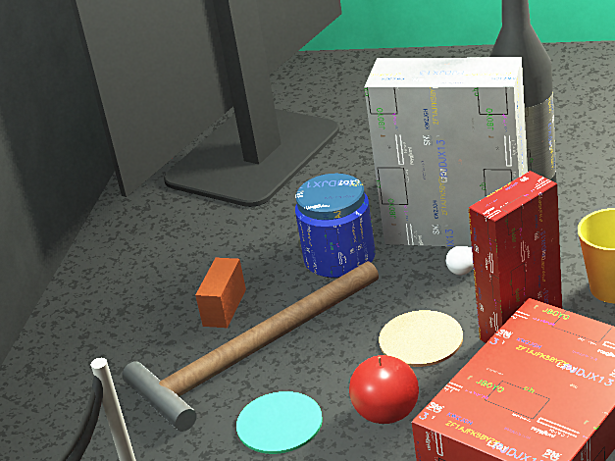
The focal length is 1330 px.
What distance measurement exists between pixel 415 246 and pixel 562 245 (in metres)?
0.173

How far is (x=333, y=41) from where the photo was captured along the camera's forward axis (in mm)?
2059

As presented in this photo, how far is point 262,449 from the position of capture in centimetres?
135.0

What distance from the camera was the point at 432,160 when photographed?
153.3 centimetres

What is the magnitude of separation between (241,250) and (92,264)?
0.191 m

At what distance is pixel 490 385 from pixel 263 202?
52.1cm

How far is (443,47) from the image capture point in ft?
6.633

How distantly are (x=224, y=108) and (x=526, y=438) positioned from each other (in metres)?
0.693

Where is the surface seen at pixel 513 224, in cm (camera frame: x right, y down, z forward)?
(20.7, -0.6, 134.7)

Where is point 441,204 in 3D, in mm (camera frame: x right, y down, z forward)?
(157, -30, 1565)

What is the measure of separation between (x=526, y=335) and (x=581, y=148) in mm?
453

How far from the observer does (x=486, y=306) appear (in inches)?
55.44

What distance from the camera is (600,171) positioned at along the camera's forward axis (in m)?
1.687

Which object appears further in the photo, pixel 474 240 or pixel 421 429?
pixel 474 240

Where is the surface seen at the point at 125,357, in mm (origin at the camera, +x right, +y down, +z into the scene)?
(-207, 144, 1510)

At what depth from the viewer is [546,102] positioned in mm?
1555

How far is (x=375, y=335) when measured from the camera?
1481 millimetres

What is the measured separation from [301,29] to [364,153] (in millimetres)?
207

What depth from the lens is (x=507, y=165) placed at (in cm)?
151.1
